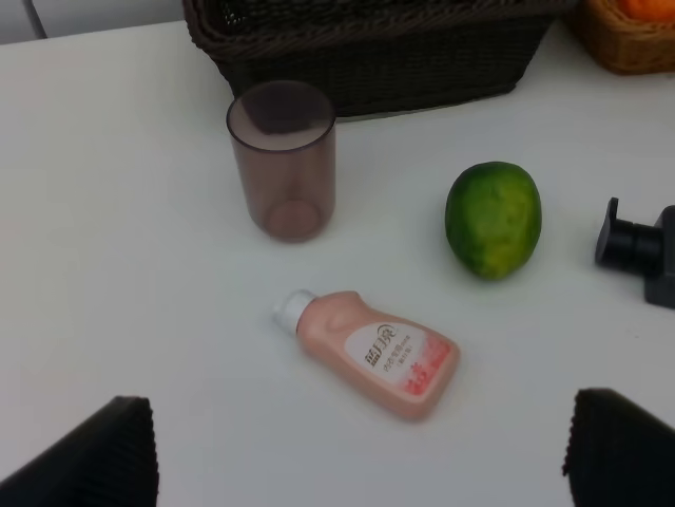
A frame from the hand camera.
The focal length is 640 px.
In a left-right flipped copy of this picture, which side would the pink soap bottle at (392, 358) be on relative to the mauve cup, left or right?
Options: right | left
left
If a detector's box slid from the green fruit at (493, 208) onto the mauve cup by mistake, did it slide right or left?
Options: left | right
left
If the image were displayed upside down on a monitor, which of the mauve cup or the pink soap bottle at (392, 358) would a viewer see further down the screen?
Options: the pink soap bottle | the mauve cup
the mauve cup
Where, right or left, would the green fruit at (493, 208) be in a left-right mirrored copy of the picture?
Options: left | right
left
